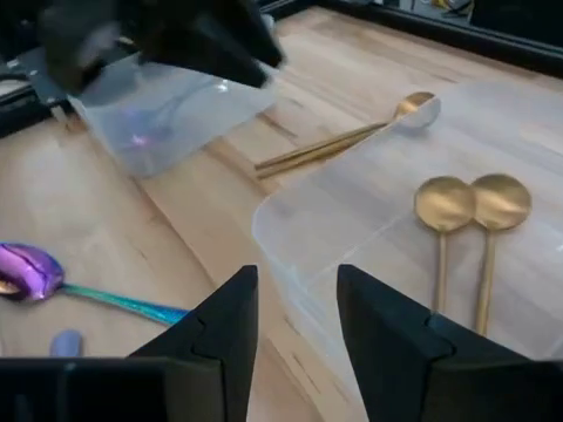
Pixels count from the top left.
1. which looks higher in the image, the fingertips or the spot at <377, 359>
The fingertips.
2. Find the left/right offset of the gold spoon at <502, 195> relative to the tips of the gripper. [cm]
14.5cm right.
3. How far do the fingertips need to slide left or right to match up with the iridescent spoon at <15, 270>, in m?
0.187m left.
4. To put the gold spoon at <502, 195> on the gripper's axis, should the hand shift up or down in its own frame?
Down.
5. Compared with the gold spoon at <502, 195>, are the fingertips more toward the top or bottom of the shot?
Bottom.
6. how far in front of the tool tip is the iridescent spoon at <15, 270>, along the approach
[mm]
~138mm.
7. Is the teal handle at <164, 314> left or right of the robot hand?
Left.
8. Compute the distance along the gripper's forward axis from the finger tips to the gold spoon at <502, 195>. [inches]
~5.7in.
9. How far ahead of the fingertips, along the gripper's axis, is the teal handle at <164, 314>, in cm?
~11.3cm.
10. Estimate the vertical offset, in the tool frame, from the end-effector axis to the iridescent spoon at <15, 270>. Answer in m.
0.075m down.
